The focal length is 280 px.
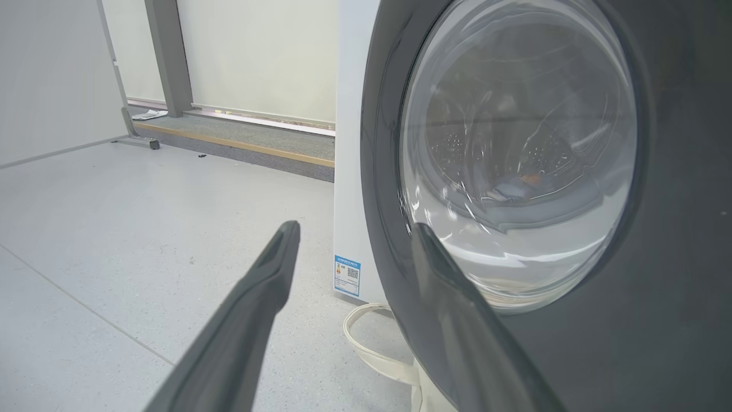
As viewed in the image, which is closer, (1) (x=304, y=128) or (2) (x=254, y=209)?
(2) (x=254, y=209)

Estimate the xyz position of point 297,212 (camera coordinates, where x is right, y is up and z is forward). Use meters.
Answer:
(-0.268, -0.044, 1.124)

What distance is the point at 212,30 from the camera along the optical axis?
1.735 m

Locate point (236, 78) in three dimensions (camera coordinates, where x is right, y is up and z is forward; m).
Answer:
(-0.842, 0.815, 1.831)

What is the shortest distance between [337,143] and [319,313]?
430 millimetres

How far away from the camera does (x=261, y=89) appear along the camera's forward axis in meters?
1.802

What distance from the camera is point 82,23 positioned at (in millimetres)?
1425

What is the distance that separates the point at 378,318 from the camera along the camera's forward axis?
689mm

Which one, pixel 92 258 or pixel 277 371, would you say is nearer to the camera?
pixel 277 371

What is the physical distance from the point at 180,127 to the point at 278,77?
2.346 feet

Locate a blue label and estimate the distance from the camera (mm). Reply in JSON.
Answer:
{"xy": [347, 274], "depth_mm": 721}

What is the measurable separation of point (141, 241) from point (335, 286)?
0.718 metres

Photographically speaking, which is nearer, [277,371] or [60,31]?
[277,371]

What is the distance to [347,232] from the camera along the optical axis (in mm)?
650

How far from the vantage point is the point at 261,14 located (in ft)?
5.184

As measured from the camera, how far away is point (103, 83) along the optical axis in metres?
1.600

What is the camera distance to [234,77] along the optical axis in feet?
6.016
